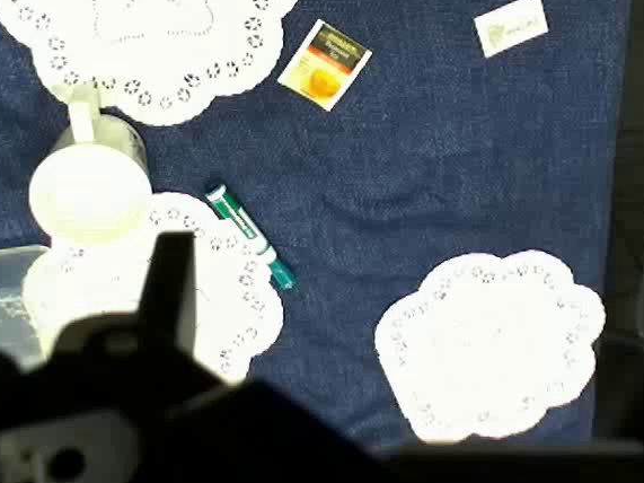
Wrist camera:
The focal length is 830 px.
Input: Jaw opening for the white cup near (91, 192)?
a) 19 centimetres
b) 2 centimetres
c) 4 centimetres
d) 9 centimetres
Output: d) 9 centimetres
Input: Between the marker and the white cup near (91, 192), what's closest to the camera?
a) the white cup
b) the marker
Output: a) the white cup
